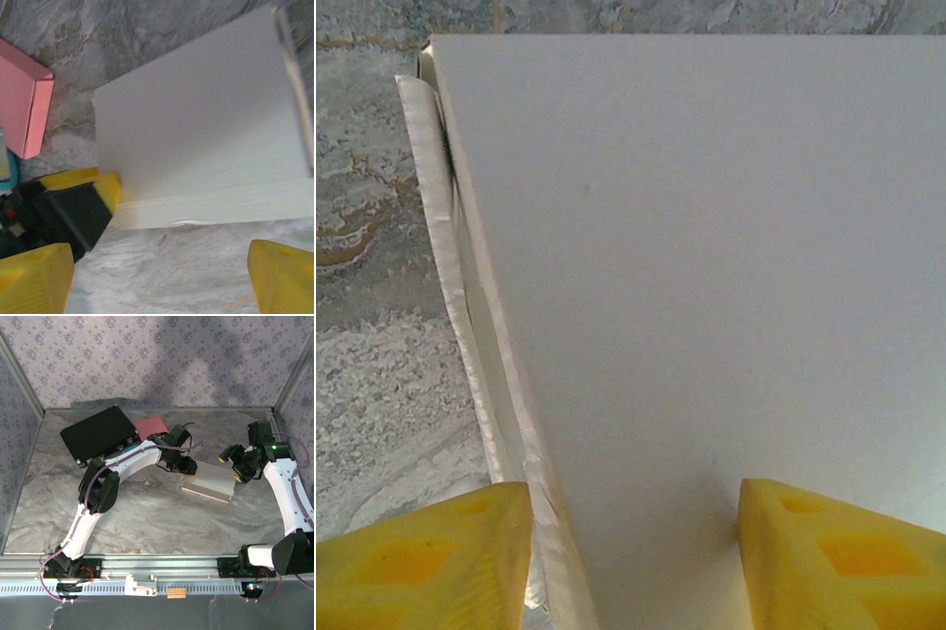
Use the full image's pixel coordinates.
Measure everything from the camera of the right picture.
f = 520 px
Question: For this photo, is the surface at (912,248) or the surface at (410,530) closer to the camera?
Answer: surface at (410,530)

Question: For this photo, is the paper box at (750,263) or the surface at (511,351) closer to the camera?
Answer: surface at (511,351)

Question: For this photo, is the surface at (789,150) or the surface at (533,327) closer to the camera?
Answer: surface at (533,327)

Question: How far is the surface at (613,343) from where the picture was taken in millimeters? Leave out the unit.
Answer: 96

